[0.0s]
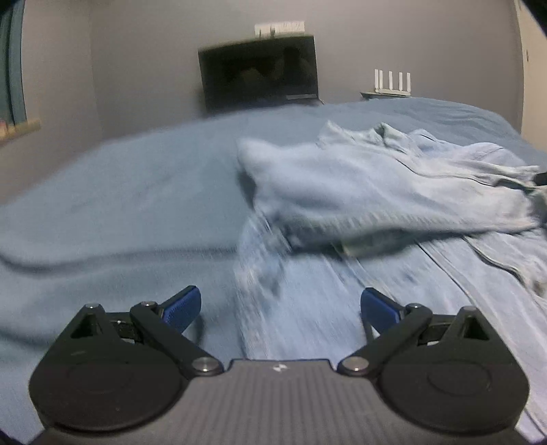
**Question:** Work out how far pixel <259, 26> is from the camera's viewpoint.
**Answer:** 143 centimetres

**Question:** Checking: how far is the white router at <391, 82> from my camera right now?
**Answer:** 162 centimetres

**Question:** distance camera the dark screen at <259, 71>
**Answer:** 150 centimetres

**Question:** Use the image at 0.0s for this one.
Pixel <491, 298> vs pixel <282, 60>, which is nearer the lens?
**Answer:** pixel <491, 298>

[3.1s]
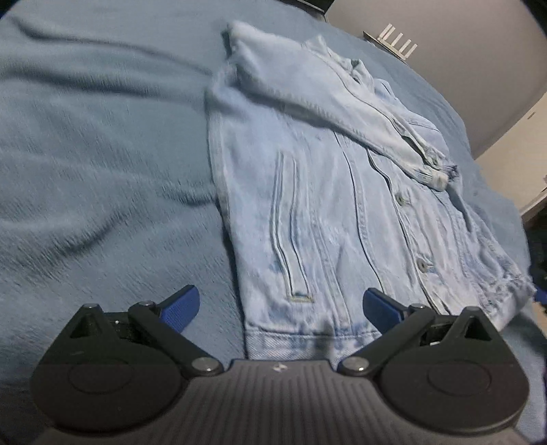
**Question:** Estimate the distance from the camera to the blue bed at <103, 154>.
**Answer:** 16 centimetres

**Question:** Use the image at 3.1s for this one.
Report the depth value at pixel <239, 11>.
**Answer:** 48 centimetres

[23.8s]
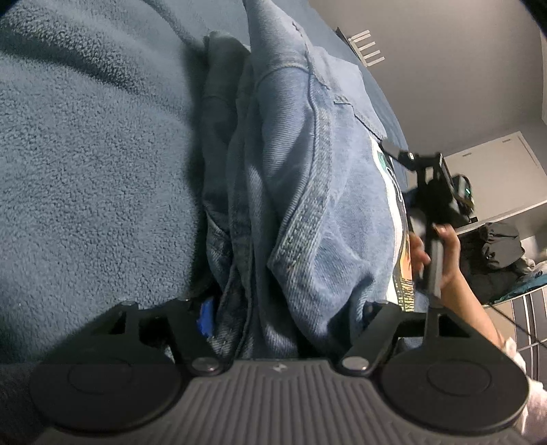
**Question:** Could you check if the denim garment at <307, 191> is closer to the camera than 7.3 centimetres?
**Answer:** no

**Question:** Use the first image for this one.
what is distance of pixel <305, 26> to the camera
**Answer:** 143 centimetres

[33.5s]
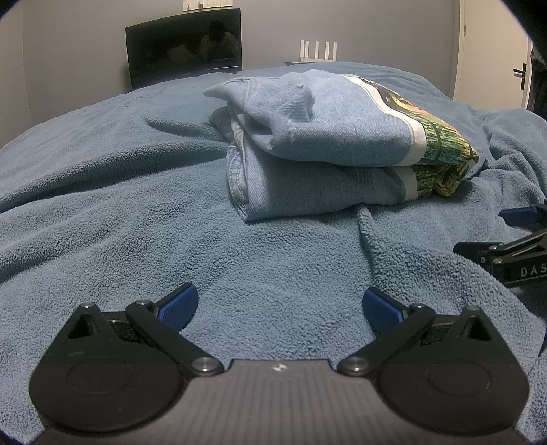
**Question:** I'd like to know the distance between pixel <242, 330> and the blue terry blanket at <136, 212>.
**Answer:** 13 centimetres

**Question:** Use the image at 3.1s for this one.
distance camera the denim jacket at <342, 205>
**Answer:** 26 centimetres

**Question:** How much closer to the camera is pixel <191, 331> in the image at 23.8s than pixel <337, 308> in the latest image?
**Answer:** 7 centimetres

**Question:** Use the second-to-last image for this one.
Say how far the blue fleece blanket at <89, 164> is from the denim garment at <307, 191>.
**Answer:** 10 centimetres

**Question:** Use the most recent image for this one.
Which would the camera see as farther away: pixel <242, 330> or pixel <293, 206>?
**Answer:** pixel <293, 206>

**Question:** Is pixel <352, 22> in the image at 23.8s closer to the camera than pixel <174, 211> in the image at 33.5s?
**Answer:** no

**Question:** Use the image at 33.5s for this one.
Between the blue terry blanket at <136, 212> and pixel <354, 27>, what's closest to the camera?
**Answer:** the blue terry blanket at <136, 212>

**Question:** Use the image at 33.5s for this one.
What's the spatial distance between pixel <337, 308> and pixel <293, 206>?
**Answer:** 9 centimetres

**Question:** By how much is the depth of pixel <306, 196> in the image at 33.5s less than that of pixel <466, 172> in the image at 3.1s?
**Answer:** 45 centimetres

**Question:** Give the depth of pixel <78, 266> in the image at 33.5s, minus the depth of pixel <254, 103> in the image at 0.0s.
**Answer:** -147 centimetres

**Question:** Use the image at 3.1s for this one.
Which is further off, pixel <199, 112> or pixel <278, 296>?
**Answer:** pixel <199, 112>

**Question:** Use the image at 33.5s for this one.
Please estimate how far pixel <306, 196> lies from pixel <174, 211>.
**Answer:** 11 centimetres

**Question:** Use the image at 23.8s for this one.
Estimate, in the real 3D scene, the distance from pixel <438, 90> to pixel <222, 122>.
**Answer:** 261 centimetres

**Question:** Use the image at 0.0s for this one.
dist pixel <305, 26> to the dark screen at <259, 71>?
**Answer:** 52 centimetres

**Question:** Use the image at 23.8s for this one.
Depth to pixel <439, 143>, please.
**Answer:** 248 centimetres

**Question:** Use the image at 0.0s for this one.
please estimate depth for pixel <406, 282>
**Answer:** 17 centimetres

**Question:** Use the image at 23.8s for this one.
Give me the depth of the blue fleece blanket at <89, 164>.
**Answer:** 9 centimetres

